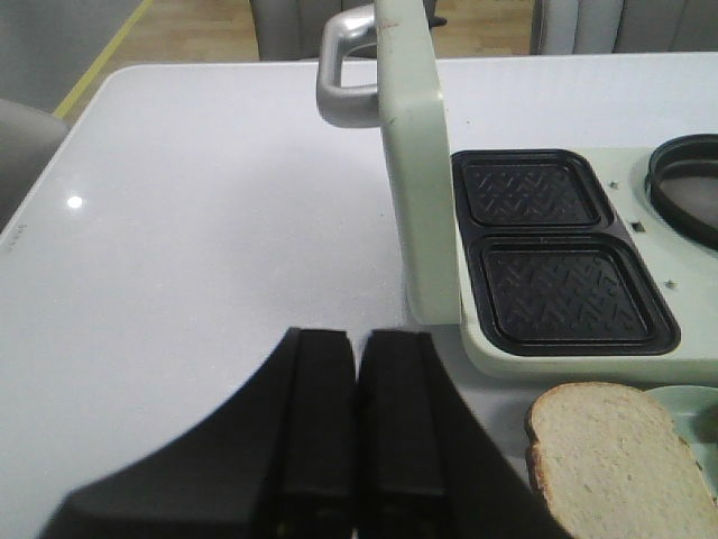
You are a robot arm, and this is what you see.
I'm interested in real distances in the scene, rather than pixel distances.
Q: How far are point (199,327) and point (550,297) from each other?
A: 0.287 meters.
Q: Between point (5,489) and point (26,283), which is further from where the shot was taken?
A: Point (26,283).
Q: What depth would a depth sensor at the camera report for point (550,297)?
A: 0.423 meters.
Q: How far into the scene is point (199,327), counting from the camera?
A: 0.471 meters.
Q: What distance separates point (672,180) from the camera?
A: 0.521 meters.
